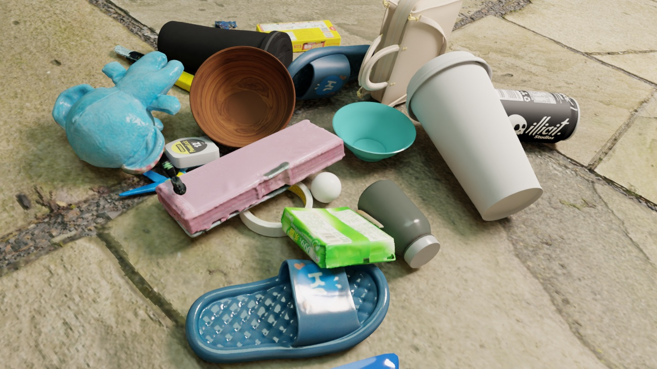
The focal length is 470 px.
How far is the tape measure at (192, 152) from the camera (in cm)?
64.5
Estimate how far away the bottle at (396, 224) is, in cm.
57.2
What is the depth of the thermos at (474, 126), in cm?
65.3
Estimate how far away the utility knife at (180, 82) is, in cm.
79.3
